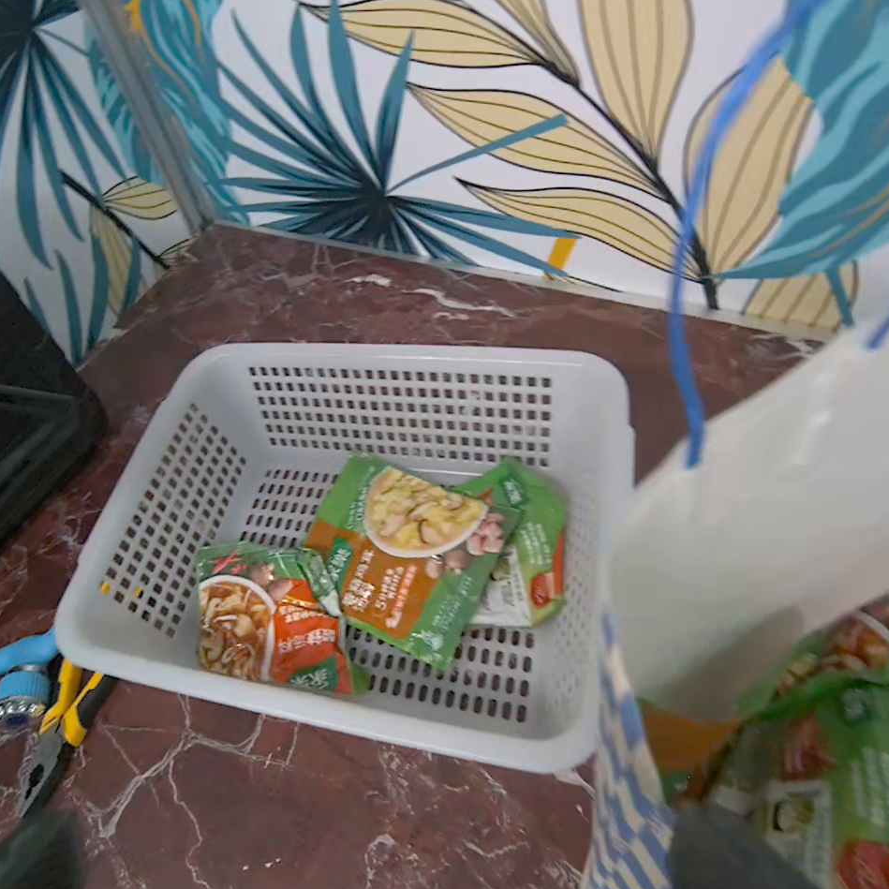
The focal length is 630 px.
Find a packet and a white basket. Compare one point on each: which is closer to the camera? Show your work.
Packet: at (408, 539), depth ≈ 48.0 cm
White basket: at (259, 425), depth ≈ 57.4 cm
Comparison: 48.0 < 57.4
Answer: packet
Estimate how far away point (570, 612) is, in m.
0.40
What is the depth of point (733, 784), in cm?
29.8
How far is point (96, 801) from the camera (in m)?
0.45
